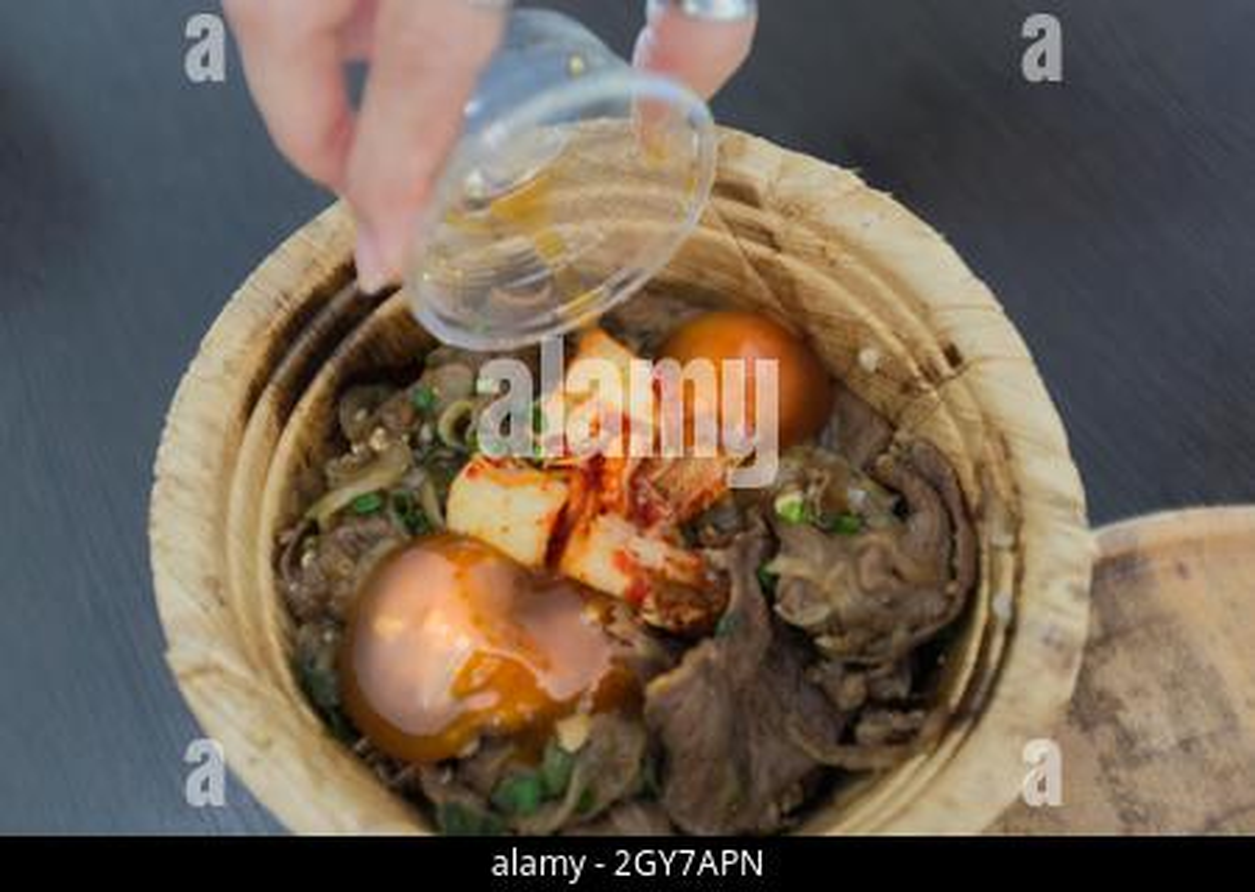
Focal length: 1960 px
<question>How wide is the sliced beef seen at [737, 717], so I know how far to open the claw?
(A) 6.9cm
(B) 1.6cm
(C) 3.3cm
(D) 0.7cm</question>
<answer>C</answer>
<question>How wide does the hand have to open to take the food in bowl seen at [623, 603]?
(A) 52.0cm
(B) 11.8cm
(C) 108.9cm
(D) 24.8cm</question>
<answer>B</answer>
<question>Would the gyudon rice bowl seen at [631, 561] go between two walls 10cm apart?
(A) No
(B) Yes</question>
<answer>A</answer>
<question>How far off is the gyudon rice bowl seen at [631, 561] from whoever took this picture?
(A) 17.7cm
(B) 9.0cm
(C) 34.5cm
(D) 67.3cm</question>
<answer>C</answer>
